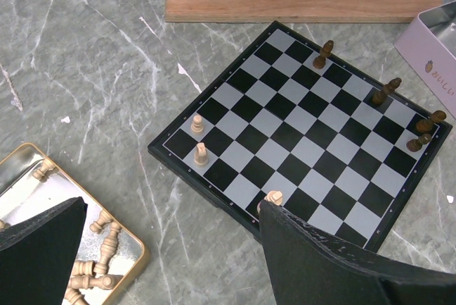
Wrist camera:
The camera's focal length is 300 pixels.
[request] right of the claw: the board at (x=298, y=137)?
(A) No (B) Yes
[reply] (B)
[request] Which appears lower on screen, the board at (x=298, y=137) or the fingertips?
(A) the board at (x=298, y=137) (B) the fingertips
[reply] (B)
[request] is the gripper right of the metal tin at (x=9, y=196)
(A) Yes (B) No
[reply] (A)
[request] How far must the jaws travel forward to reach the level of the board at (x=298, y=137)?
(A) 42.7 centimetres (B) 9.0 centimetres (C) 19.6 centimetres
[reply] (C)
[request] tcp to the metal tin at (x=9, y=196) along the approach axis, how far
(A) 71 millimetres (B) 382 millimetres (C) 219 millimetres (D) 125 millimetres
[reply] (D)
